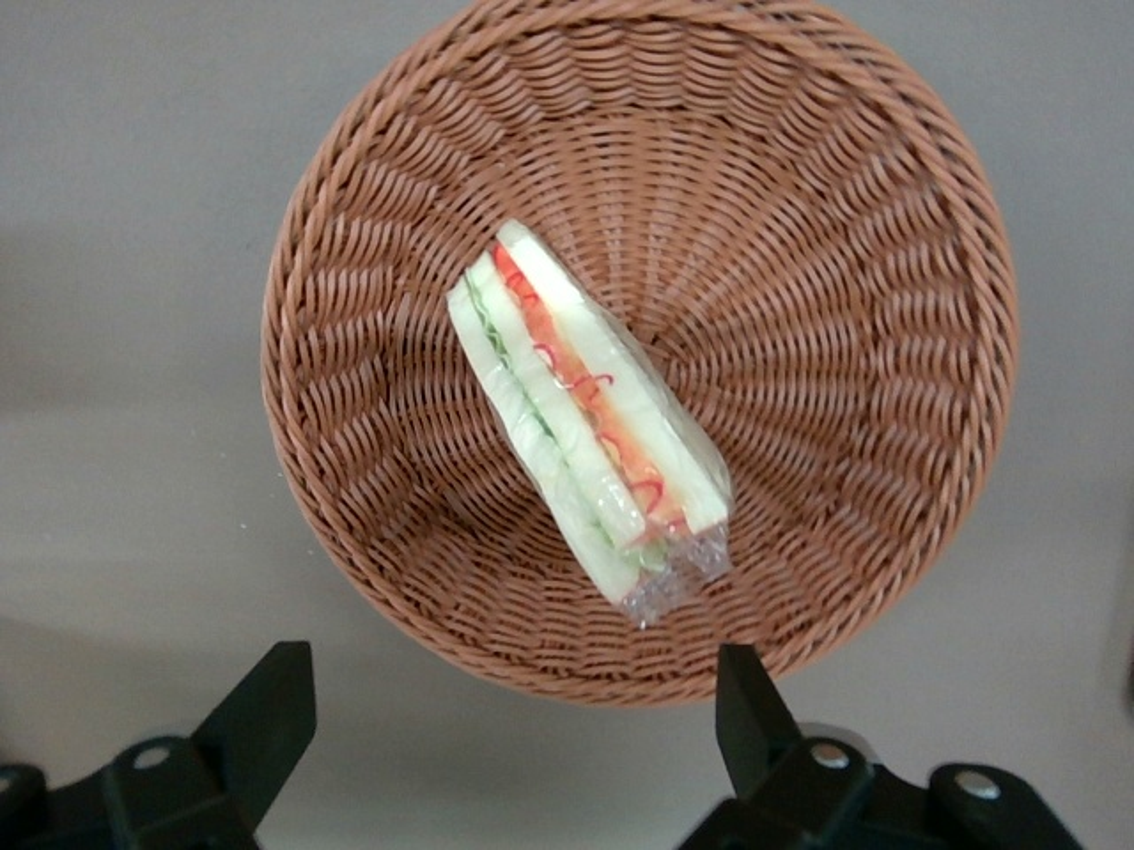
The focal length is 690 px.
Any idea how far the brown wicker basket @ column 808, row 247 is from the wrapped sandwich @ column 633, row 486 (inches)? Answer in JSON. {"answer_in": 5.8}
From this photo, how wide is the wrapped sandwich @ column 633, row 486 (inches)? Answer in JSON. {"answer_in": 2.2}
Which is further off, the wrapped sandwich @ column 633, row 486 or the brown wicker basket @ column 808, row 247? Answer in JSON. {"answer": "brown wicker basket"}
